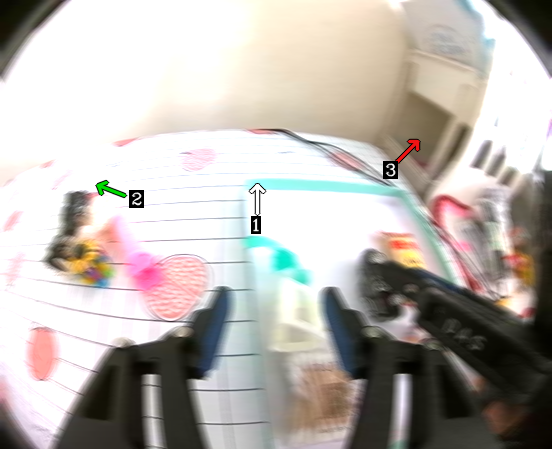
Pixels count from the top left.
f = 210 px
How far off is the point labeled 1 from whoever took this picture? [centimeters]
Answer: 23.5
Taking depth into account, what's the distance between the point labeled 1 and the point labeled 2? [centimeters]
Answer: 26.4
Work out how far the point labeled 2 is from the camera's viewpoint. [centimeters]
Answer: 24.3
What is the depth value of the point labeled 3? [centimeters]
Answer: 47.4
